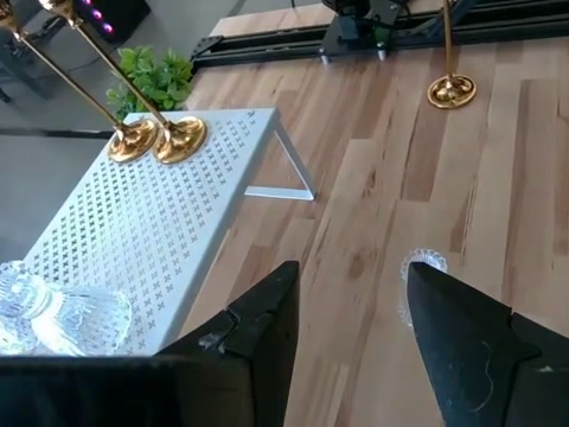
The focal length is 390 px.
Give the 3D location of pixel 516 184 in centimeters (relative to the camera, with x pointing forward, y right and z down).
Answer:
(42.7, 27.2, -3.4)

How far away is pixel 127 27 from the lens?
3368mm

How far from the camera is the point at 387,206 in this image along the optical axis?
1.573ft

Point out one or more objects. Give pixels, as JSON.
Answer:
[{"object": "clear glass holder", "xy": [432, 259]}]

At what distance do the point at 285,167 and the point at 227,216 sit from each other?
24.2cm

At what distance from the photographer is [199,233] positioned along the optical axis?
0.356m

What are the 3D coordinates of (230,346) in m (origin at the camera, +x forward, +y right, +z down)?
(0.062, -0.008, 0.021)

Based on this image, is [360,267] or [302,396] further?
[360,267]

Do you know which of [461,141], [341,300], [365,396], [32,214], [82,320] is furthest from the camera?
[32,214]

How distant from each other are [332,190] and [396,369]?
248 millimetres

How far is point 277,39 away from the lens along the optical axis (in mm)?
789

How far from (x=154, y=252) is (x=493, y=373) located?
34.2cm

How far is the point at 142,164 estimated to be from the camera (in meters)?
0.454

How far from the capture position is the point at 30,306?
0.283 meters

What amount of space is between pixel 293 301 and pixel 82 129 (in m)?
3.142

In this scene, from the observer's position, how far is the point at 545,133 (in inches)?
17.69

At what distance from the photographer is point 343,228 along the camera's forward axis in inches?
19.16

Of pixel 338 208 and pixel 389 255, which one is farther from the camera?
pixel 338 208
